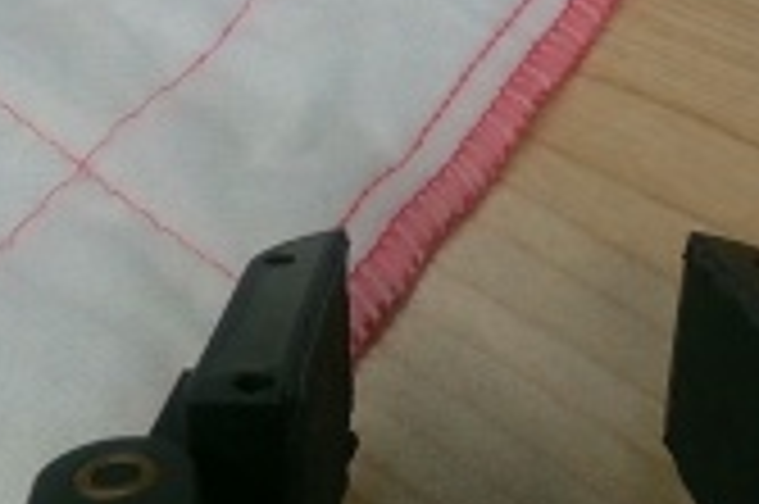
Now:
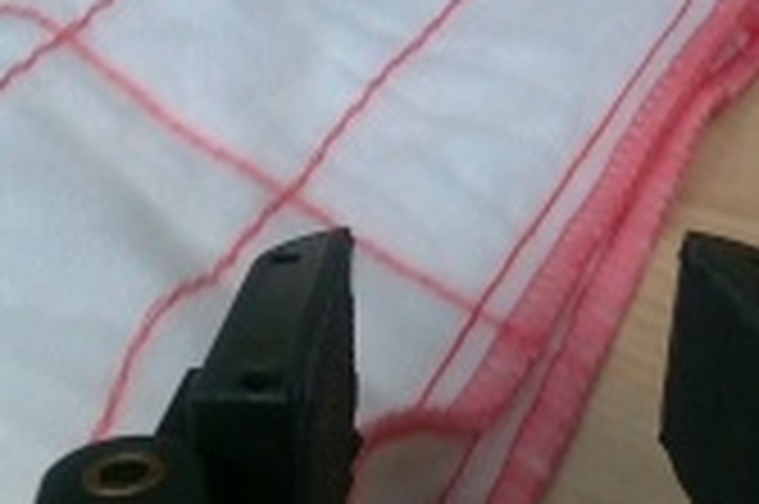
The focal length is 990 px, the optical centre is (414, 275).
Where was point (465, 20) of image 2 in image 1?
out of view
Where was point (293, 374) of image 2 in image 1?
on the gripper
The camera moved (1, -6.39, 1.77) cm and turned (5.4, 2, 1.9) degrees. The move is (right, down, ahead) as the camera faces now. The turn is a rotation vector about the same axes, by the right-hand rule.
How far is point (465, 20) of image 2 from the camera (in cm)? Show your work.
In image 1: out of view, so can't triangulate
Depth by eye ≈ 17.8 cm
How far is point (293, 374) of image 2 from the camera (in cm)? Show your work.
In image 1: it moves with the camera, so can't triangulate
Depth by eye ≈ 7.4 cm
